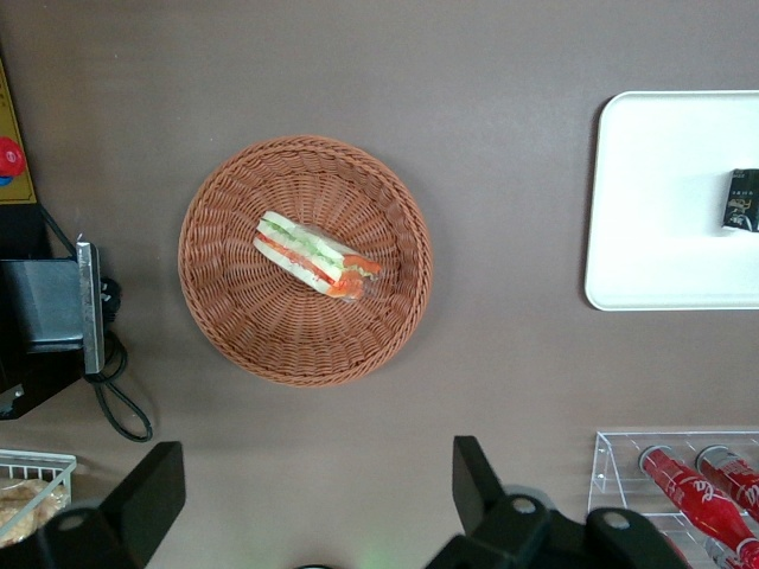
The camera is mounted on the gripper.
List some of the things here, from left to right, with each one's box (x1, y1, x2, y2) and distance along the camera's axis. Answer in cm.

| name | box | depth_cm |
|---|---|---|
| white plastic basket | [0, 449, 77, 537] | 62.9 |
| round wicker basket | [179, 136, 433, 386] | 59.1 |
| wrapped sandwich | [254, 211, 382, 300] | 46.2 |
| white tray | [586, 91, 759, 311] | 55.9 |
| clear plastic bin | [588, 431, 759, 569] | 65.7 |
| red coca-cola bottle | [639, 447, 759, 569] | 53.2 |
| red coca-cola bottle | [696, 446, 759, 522] | 61.6 |

